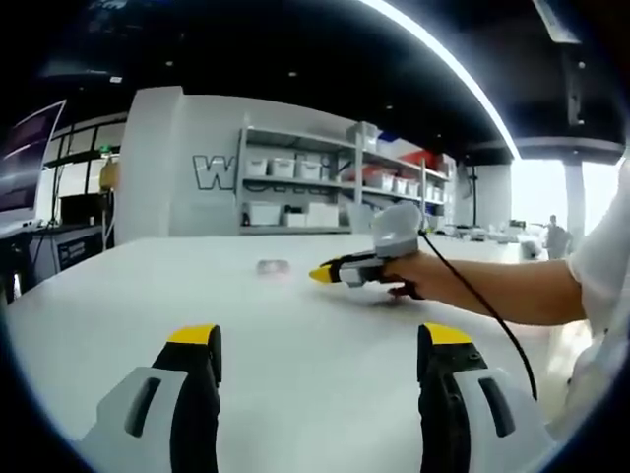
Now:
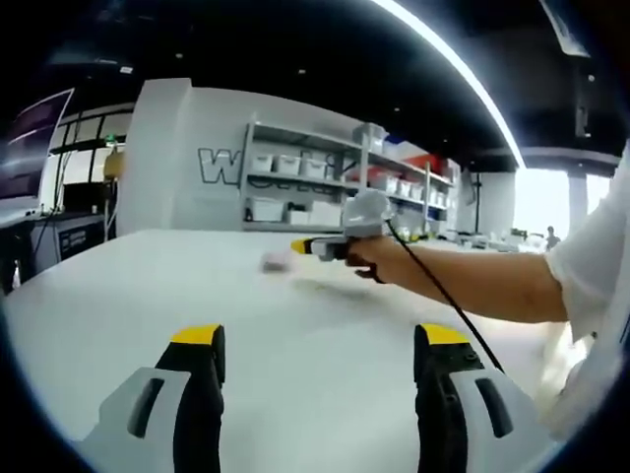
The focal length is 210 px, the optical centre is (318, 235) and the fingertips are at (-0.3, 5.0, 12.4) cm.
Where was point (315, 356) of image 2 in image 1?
[312, 357]
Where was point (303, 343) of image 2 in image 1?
[300, 344]
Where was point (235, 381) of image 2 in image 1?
[231, 384]
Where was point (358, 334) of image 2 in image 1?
[356, 333]
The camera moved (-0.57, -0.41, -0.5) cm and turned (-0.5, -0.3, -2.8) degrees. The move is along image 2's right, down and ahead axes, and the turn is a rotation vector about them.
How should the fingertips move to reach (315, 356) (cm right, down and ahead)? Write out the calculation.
In image 1: (312, 357)
Lens distortion: too large to triangulate
Estimated depth ~ 18.3 cm
Right of the camera ~ -0.3 cm
Down from the camera ~ 11.9 cm
Offset = (right, down, depth) - fingertips = (-0.3, 11.9, 18.3) - (-0.3, 5.0, 12.4) = (0.0, 6.9, 5.9) cm
Between the fingers? no
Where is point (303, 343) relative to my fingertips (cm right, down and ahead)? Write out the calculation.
In image 1: (300, 344)
Lens distortion: small
Without the rotation = (300, 344) rotated by (0.5, 0.3, 2.8) degrees = (296, 341)
Shift in x = 296 - 303 = -7 px, too small to triangulate
Estimated depth ~ 20.5 cm
Right of the camera ~ -1.6 cm
Down from the camera ~ 11.6 cm
Offset = (right, down, depth) - fingertips = (-1.6, 11.6, 20.5) - (-0.3, 5.0, 12.4) = (-1.3, 6.6, 8.1) cm
Between the fingers? no
